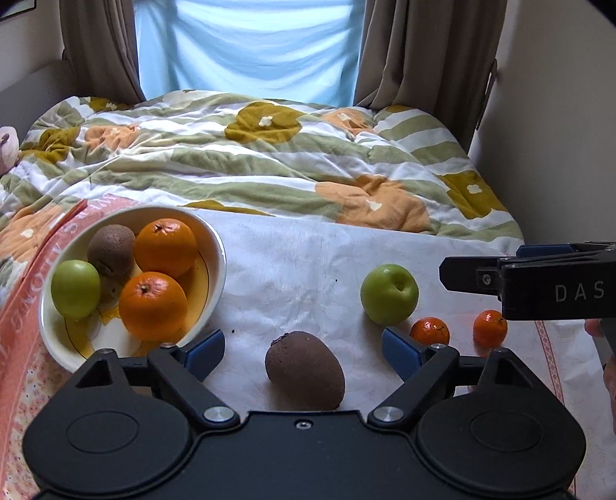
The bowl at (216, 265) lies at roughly 249 mm from the camera.
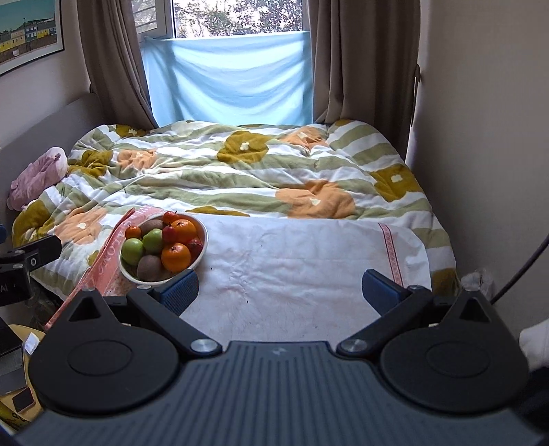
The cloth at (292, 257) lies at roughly 497 mm from the camera.
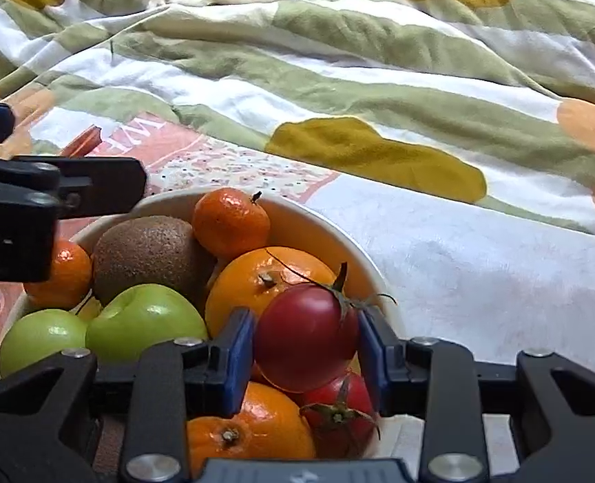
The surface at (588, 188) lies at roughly 494 mm from the camera.
